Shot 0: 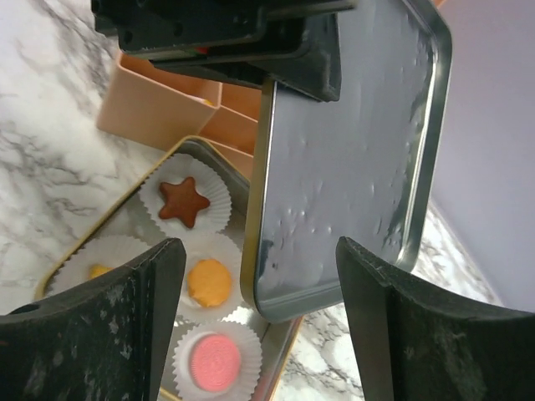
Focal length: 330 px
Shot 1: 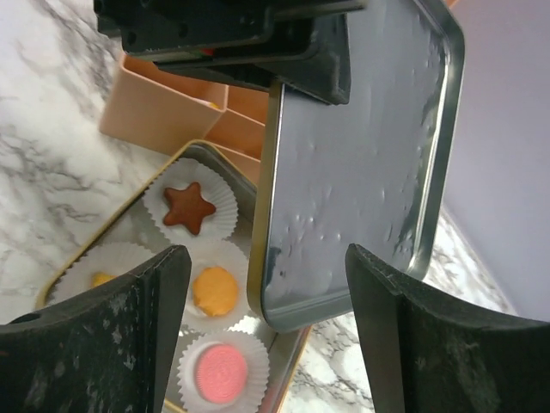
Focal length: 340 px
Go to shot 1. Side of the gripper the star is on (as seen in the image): left
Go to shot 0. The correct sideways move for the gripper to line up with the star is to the left.
